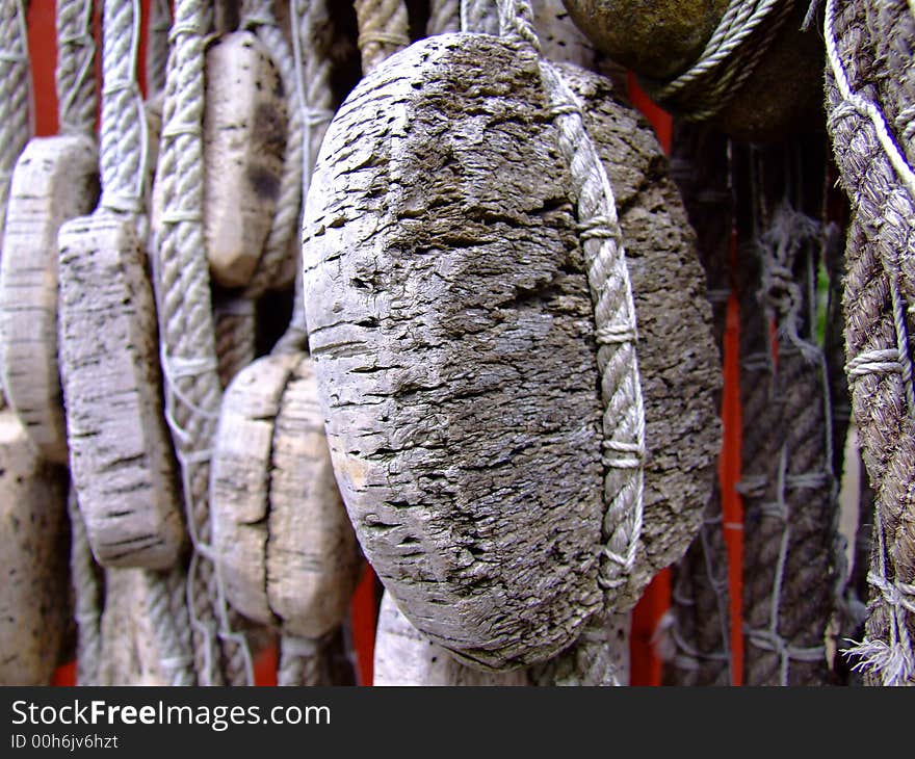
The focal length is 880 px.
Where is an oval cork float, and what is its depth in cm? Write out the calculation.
Position in the image: (491, 351)
Edges: (439, 40), (543, 658)
Size in the image = √((543 - 439)² + (658 - 40)²) = 627 px
Actual size ≈ 16.0 cm
Depth = focal length × actual size / size in the image = 880 × 16.0 / 627 = 22.5 cm
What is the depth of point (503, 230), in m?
0.228
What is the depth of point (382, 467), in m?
0.216
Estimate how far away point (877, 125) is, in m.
0.224
